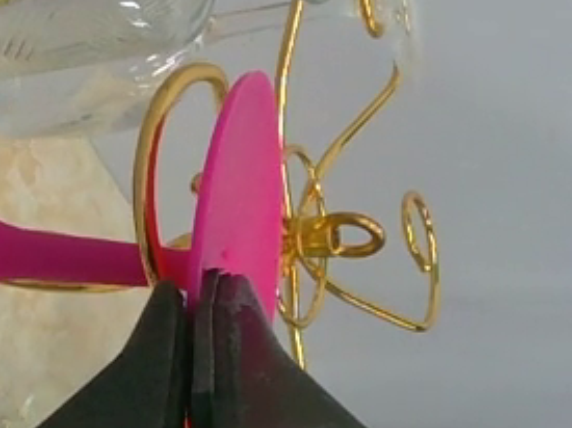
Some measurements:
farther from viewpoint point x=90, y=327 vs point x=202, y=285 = point x=90, y=327
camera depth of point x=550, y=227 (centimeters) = 80
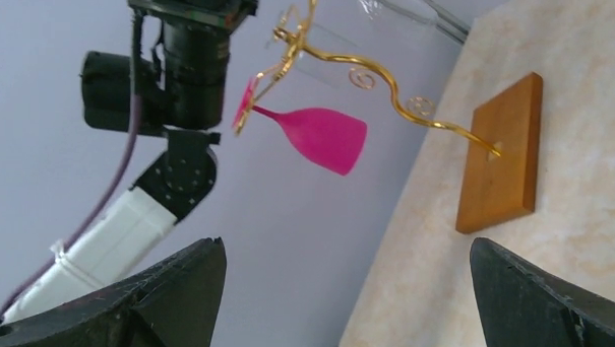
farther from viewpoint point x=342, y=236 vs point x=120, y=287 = point x=342, y=236
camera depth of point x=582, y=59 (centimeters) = 52
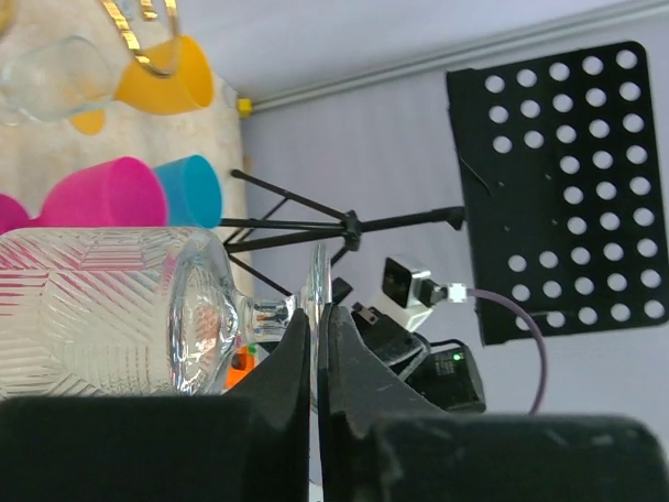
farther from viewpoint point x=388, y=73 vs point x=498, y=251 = point x=388, y=73
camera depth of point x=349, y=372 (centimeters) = 9
